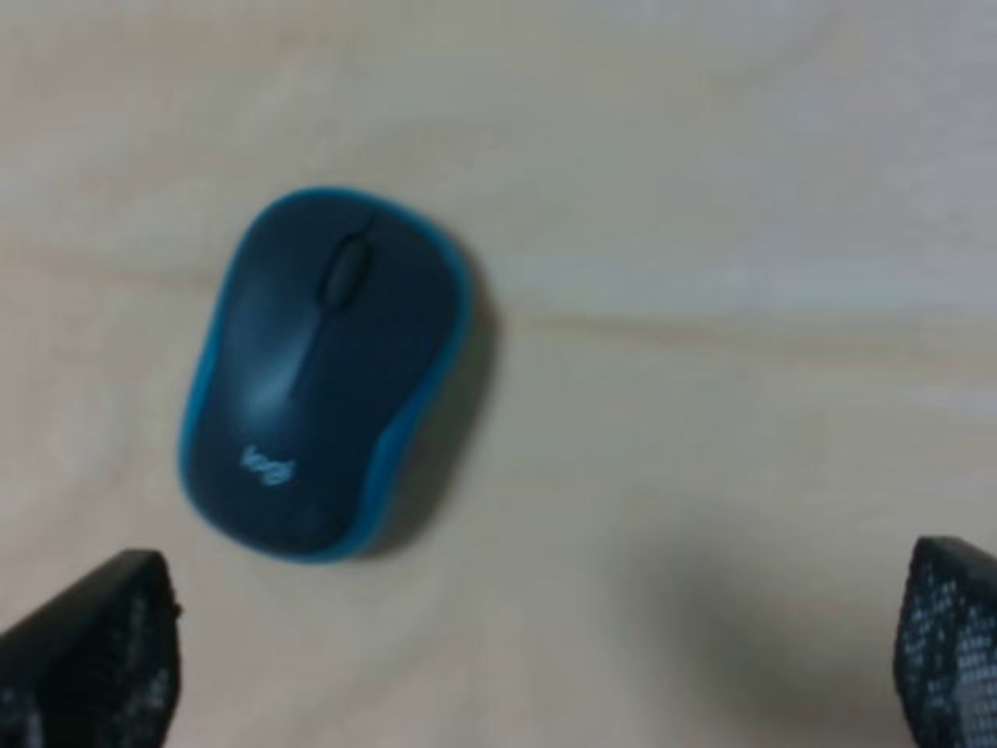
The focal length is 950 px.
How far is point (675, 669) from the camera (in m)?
0.26
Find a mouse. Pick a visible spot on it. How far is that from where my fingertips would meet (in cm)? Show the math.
Where the fingertips would meet: at (520, 612), depth ≈ 12.0 cm
Mouse: at (337, 334), depth ≈ 22.2 cm
Forward = object depth − fingertip depth = 22.2 − 12.0 = 10.2 cm
Right of the fingertips ≈ -4.1 cm
Down from the fingertips ≈ -4.0 cm
Straight-line distance = √(forward² + right² + down²) = √(10.2² + (-4.1)² + (-4.0)²) = 11.7 cm
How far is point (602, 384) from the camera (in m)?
0.25
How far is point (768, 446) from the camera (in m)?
0.25
